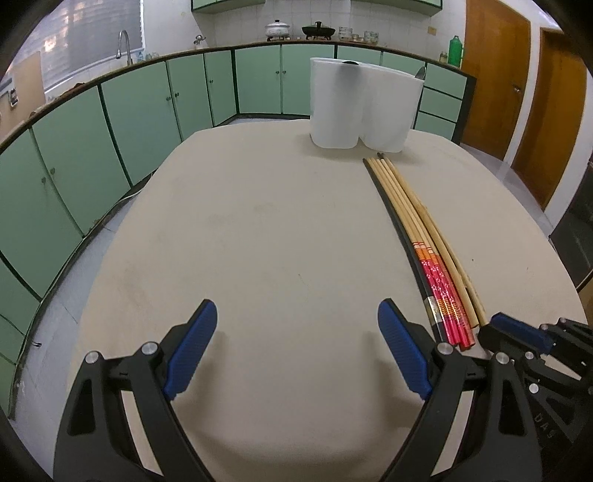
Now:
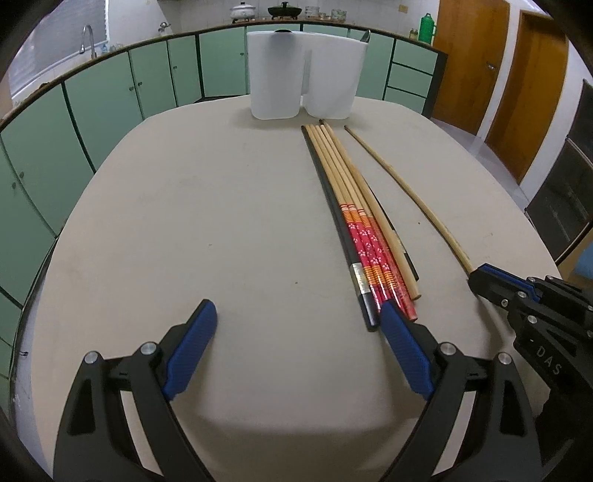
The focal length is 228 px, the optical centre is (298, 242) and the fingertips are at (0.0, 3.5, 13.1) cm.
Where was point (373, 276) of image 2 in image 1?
[443, 308]
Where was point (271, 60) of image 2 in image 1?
[338, 92]
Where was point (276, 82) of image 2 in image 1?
[341, 113]
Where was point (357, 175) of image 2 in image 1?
[423, 214]
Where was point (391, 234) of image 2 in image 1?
[455, 270]
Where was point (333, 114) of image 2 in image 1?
[389, 147]
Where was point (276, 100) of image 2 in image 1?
[339, 131]
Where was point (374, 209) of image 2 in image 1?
[440, 248]
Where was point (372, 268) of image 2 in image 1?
[442, 300]
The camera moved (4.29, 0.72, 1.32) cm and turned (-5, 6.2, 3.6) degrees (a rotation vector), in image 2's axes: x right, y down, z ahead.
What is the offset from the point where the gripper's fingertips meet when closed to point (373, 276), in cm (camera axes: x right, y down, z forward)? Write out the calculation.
Match in image 1: (443, 308)
Lens distortion: too large to triangulate
Depth ≈ 12.8 cm
Right of the camera ≈ 4.4 cm
Down from the camera ≈ 2.0 cm
From the fingertips = (right, down, depth) - fingertips = (4.4, 2.0, 12.8) - (0.0, 3.5, 13.1) = (4.4, -1.5, -0.3) cm
Between the fingers? maybe
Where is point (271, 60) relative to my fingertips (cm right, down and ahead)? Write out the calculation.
Match in image 1: (338, 92)
Lens distortion: too large to triangulate
Depth ≈ 19.6 cm
Right of the camera ≈ -3.1 cm
Down from the camera ≈ -20.6 cm
From the fingertips = (right, down, depth) - fingertips = (-3.1, -20.6, 19.6) - (0.0, 3.5, 13.1) = (-3.1, -24.1, 6.5) cm
Between the fingers? no
